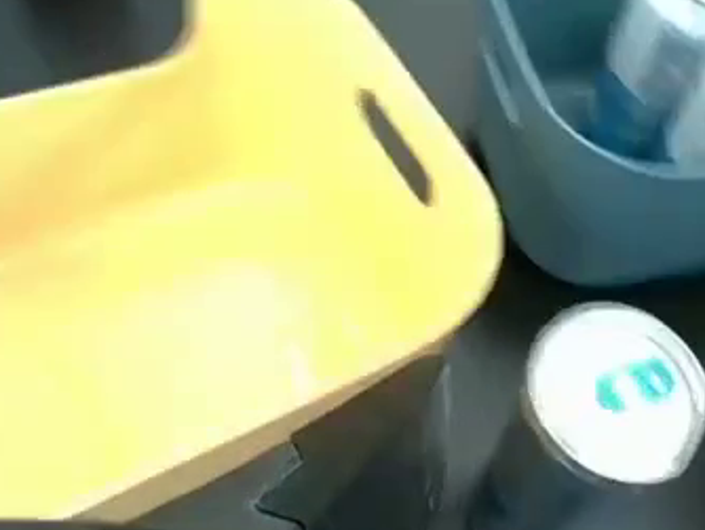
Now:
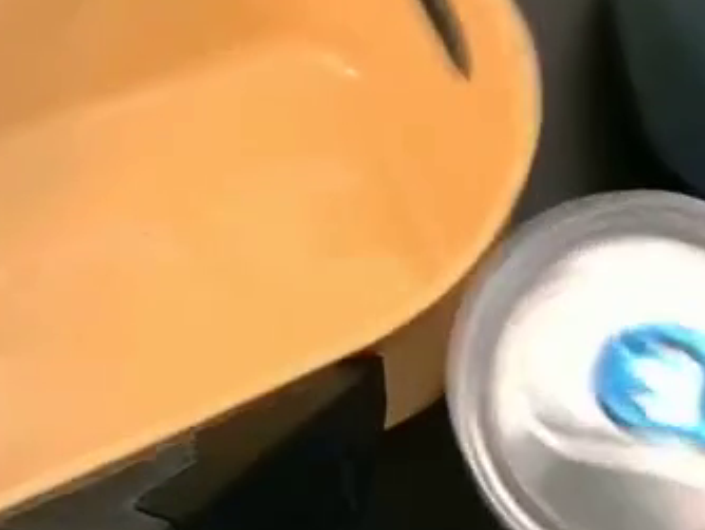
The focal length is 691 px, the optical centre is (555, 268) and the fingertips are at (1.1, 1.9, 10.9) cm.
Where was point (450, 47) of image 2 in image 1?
[414, 185]
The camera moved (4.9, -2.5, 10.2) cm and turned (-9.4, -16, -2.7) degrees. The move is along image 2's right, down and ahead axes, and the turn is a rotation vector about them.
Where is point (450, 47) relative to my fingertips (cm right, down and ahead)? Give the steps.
Same point in image 1: (414, 185)
Lens distortion: small
Corrected for the turn = (414, 185) rotated by (9.4, 16, 2.7) degrees = (615, 66)
Disparity in x = 615 - 450 = 165 px
Pixels from centre = 615 - 555 = 60 px
Depth = (focal length * move right - pixels from centre * move ahead) / disparity = (691 * 4.9 - 60 * 10.2) / 165 = (3385.9 - 612) / 165 = 2773.9 / 165 = 16.8 cm
Right of the camera = (x - centre x) * depth / focal length = (450 - 555) * 16.8 / 691 = -2.6 cm
Down from the camera = (y - centre y) * depth / focal length = (47 - 268) * 16.8 / 691 = -5.4 cm
From the fingertips = (right, down, depth) - fingertips = (-2.6, -5.4, 16.8) - (1.1, 1.9, 10.9) = (-3.7, -7.3, 5.9) cm
Between the fingers? no
